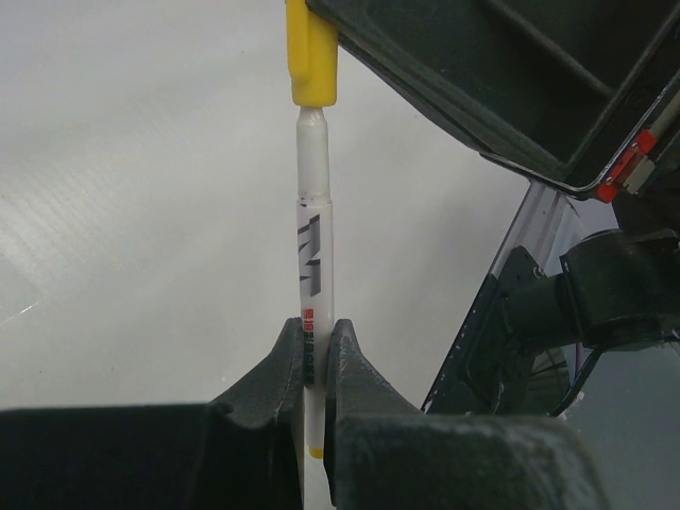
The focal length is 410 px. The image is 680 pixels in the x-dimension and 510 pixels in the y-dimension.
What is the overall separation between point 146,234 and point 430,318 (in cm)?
22.9

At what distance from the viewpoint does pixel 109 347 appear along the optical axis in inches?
8.01

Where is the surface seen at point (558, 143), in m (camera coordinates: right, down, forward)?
(0.056, -0.030, 0.108)

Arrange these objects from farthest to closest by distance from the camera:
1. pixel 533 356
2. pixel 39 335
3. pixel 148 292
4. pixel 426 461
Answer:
pixel 533 356
pixel 148 292
pixel 39 335
pixel 426 461

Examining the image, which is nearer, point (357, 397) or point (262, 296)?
point (357, 397)

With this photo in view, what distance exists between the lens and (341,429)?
3.4 centimetres

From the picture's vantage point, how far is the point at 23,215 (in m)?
0.202

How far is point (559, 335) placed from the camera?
0.354 meters

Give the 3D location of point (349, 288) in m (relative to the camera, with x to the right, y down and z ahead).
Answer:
(0.003, 0.022, 0.309)

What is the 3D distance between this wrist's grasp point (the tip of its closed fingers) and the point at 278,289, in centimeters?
13.0

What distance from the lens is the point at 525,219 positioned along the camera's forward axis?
513mm

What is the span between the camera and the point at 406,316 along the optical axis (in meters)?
0.334

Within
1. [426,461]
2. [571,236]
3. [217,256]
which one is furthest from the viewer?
[571,236]

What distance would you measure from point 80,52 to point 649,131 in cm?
29.5

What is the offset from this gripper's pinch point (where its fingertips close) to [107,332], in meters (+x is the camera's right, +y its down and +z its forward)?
(-0.111, 0.012, 0.057)

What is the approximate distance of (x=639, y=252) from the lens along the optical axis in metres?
0.296

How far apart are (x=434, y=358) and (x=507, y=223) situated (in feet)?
0.759

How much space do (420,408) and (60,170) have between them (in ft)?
0.913

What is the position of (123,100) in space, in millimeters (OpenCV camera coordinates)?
(-138, -99, 255)

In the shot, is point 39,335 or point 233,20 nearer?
point 39,335

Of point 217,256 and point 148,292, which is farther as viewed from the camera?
point 217,256

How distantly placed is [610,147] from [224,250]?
213 millimetres

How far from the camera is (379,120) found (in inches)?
16.09

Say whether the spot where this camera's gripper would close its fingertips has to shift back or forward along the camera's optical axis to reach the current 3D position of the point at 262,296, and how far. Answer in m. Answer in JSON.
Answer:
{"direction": "forward", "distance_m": 0.115}

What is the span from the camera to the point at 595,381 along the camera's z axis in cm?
46.9

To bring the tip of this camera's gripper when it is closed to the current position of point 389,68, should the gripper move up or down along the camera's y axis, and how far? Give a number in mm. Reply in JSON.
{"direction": "up", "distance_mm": 69}

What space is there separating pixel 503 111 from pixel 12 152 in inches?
9.27
